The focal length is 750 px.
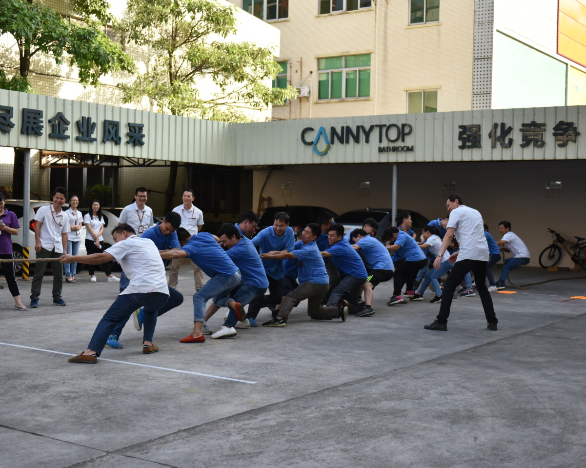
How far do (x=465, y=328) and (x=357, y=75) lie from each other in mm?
20625

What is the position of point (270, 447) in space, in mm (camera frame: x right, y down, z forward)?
(-145, 1378, 4822)

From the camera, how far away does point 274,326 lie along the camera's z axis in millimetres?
9743

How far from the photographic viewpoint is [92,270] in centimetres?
1539

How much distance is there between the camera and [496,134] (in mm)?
17384

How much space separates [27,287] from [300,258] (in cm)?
647

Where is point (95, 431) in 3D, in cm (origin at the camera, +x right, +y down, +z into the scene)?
(-136, 136, 515)

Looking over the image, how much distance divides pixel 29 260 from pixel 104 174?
1685 cm

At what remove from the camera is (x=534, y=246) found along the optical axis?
21.6m

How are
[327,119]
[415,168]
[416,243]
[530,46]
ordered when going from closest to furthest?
[416,243], [327,119], [415,168], [530,46]

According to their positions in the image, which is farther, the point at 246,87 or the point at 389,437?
the point at 246,87

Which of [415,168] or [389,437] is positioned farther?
[415,168]

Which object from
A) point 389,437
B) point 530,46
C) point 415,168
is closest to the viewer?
point 389,437

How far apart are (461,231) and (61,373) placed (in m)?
5.47

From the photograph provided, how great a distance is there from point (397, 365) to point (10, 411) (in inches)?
144

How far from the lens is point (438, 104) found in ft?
90.4

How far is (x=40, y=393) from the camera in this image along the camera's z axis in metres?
6.11

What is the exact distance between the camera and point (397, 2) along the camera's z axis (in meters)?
28.2

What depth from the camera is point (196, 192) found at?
27842mm

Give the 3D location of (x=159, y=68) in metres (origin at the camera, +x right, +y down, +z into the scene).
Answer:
(-4.45, -5.51, 24.80)

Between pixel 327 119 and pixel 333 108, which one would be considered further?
pixel 333 108

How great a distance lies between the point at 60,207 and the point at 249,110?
1705 cm

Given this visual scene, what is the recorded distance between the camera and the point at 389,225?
64.8 ft
